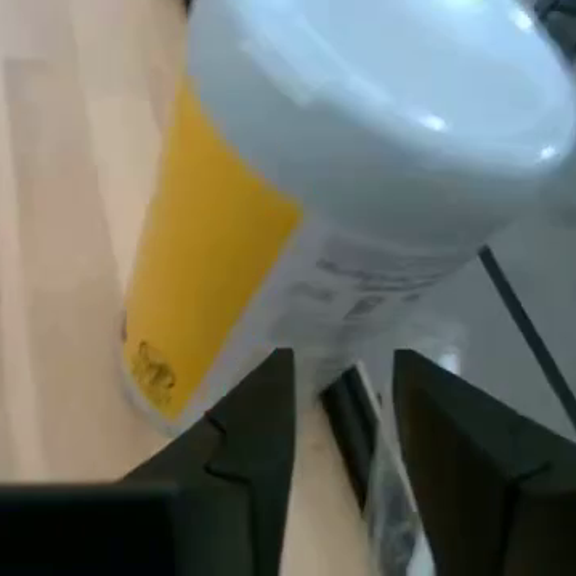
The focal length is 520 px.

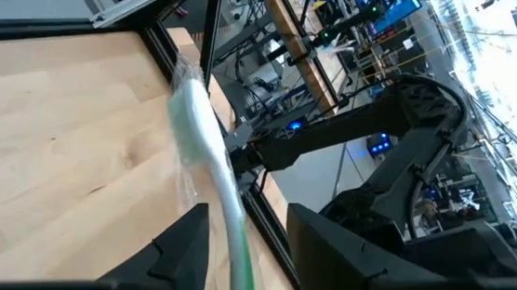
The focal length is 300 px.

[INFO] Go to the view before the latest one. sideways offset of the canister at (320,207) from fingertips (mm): left: 6
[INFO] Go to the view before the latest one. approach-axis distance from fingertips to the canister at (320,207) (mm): 22
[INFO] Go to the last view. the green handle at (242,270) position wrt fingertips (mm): left: 4, down: 17 and back: 8
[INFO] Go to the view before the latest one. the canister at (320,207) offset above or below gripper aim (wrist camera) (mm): up: 30
